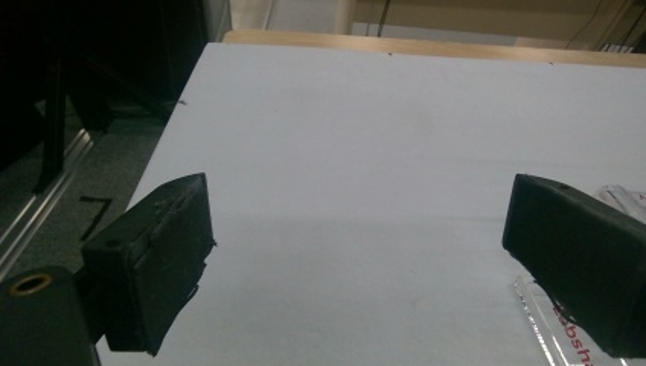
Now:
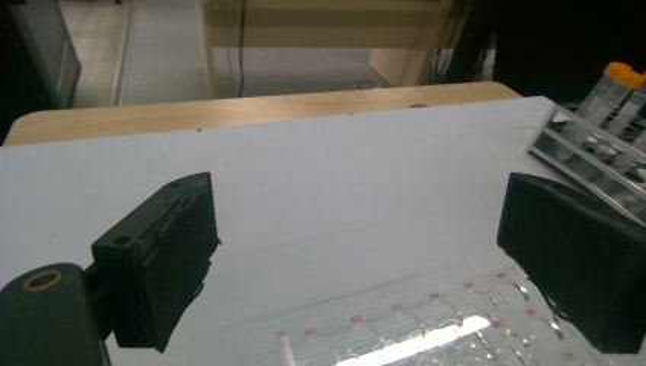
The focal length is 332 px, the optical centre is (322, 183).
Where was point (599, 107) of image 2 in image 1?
out of view
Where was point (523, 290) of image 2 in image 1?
out of view
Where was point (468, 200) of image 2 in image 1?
out of view
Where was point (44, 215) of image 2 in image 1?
[266, 95]
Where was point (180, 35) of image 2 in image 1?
[316, 15]
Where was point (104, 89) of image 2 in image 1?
hidden
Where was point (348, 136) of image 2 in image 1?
[549, 82]
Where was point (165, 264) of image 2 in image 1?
on the gripper
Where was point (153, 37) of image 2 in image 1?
[292, 15]
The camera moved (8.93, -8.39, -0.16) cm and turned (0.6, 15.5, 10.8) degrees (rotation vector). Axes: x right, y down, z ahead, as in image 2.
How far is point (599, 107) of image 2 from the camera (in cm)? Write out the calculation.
Same point in image 1: out of view, so can't triangulate
Depth ≈ 36.9 cm
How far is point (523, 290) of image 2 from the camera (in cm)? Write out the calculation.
Same point in image 1: out of view, so can't triangulate
Depth ≈ 19.2 cm
